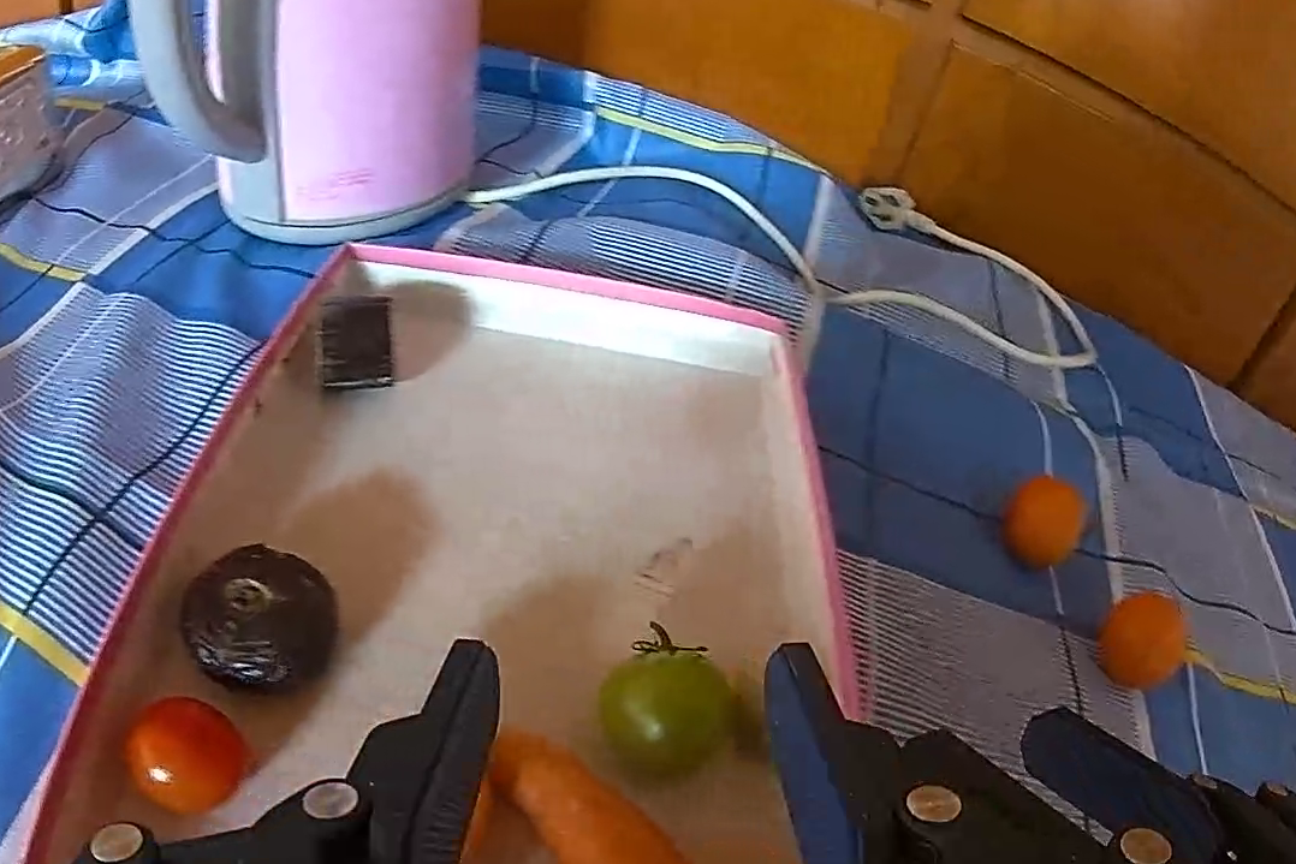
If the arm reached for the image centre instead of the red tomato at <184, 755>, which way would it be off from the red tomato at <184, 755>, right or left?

right

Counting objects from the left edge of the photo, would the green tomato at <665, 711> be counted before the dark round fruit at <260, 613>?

no

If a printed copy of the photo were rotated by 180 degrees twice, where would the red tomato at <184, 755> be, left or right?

left

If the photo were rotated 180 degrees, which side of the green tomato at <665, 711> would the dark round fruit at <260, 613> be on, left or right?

right

